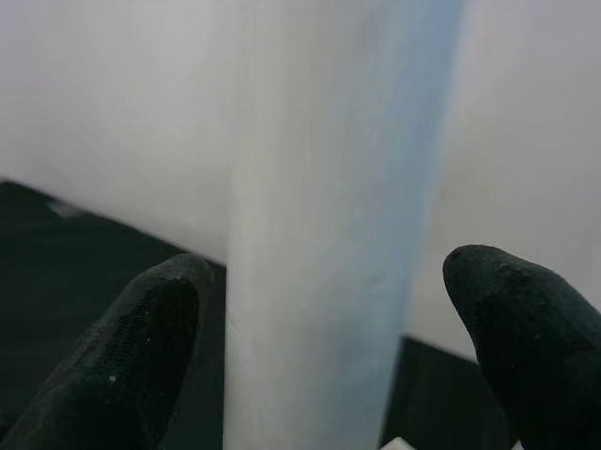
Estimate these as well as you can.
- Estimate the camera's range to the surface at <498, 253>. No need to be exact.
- The surface at <498, 253> lies at roughly 9 centimeters from the camera.
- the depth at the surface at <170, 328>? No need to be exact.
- The distance between the lens and the surface at <170, 328> is 7 centimeters.
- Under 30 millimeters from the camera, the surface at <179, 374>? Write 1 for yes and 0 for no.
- 0
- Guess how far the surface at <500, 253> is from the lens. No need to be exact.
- The estimated depth of the surface at <500, 253> from the camera is 9 centimeters.
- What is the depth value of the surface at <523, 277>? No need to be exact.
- The surface at <523, 277> lies at roughly 8 centimeters from the camera.
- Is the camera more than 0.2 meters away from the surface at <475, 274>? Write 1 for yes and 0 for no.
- 0
